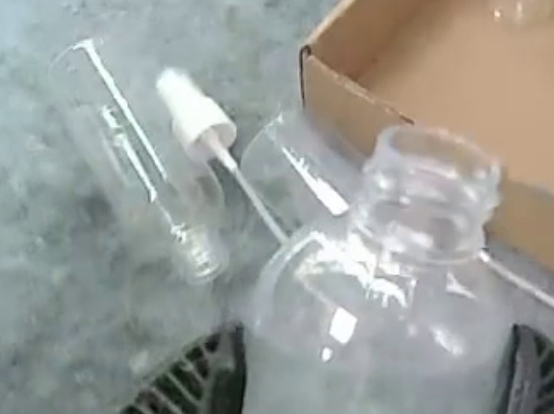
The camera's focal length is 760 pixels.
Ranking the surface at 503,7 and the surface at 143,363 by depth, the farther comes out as the surface at 503,7.
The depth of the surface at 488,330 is 127 mm.
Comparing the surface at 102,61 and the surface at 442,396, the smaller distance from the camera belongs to the surface at 442,396.
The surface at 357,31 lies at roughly 347 mm from the camera.
